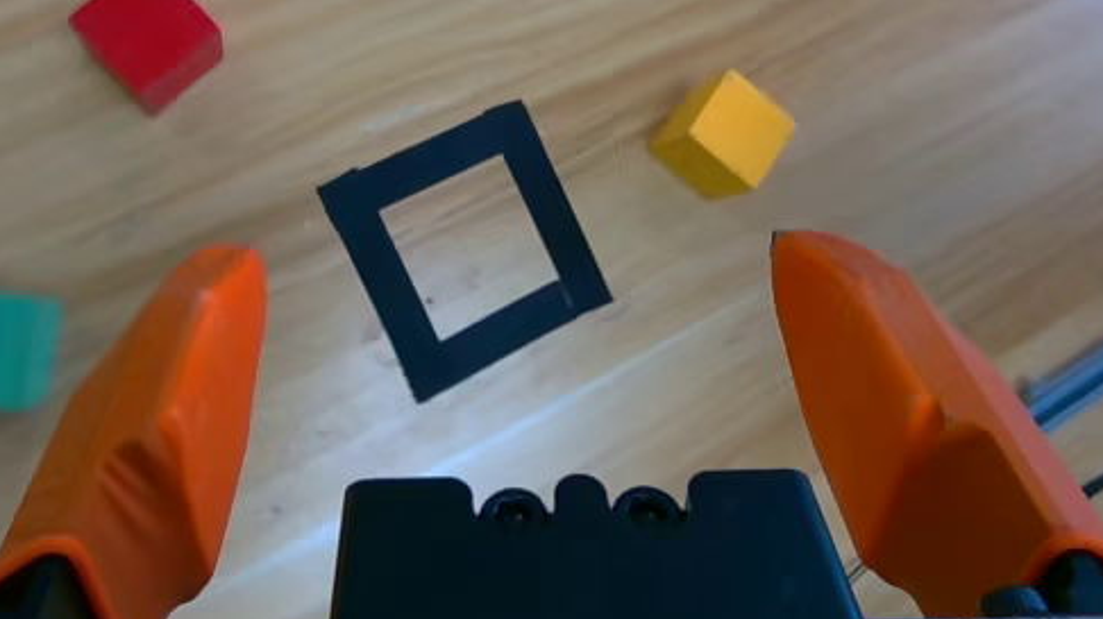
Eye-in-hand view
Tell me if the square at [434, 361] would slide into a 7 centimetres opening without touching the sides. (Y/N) N.
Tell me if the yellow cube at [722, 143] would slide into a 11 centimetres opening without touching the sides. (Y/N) Y.
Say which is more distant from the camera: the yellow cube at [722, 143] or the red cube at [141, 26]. Measured from the camera, the farther of the yellow cube at [722, 143] and the red cube at [141, 26] is the yellow cube.
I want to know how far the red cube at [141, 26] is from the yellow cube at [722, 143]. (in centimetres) The direct distance between the red cube at [141, 26] and the yellow cube at [722, 143] works out to 24.4 centimetres.
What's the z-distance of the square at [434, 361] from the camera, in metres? Relative to the camera, the square at [434, 361] sits at a depth of 0.387 metres.
